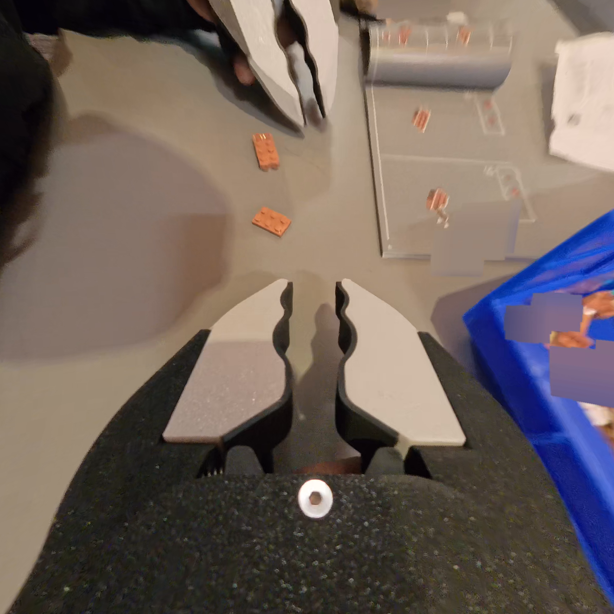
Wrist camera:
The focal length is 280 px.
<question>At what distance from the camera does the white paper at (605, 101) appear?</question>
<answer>10.0 inches from the camera.</answer>
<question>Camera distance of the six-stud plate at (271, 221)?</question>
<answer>Approximately 8.0 inches.</answer>
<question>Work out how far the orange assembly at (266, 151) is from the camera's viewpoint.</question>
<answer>That's 8.8 inches.</answer>
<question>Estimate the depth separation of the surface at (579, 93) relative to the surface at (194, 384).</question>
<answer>7.0 inches more distance.</answer>
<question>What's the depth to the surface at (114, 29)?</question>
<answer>It's roughly 10.9 inches from the lens.</answer>
